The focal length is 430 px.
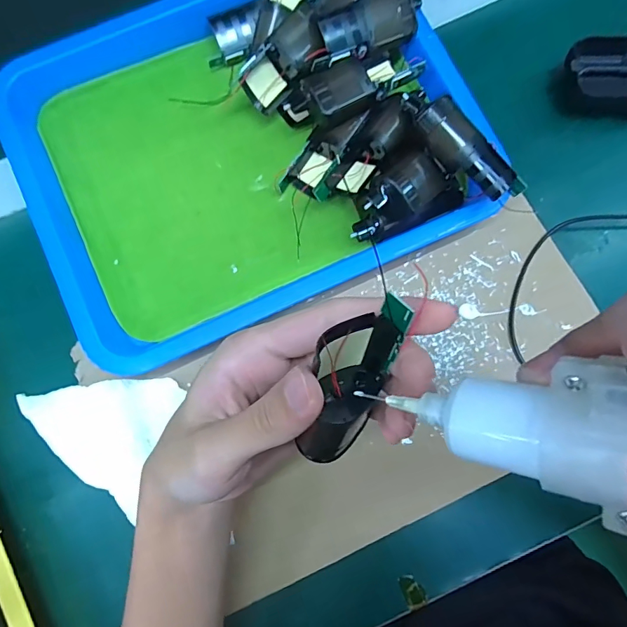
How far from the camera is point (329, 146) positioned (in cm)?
34.6

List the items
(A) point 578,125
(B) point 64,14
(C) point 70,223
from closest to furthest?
(C) point 70,223 < (A) point 578,125 < (B) point 64,14

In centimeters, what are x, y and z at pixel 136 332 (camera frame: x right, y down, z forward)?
(-13.2, 1.4, 31.3)

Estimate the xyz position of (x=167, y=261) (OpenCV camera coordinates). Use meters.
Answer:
(-0.114, -0.040, 0.334)

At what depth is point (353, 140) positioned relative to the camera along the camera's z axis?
0.328m

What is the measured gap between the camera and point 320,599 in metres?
0.282

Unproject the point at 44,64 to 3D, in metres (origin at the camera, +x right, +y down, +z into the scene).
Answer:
(-0.207, -0.189, 0.334)

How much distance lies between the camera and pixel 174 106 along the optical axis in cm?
35.5

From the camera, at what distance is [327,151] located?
1.145 ft

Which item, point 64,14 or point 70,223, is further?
point 64,14

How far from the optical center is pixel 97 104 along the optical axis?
355mm

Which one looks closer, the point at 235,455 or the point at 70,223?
the point at 235,455

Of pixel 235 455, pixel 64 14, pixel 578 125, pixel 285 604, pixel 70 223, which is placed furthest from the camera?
pixel 64 14

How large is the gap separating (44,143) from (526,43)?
0.427 metres

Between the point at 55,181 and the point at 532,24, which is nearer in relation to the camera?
the point at 55,181

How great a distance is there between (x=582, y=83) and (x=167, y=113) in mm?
338

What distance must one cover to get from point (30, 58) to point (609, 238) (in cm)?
46.3

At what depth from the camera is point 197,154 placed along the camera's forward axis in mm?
351

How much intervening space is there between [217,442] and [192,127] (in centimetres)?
28.2

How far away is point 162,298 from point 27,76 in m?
0.196

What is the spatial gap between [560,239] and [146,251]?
0.321m

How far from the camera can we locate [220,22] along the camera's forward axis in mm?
352

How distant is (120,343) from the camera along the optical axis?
0.302 metres
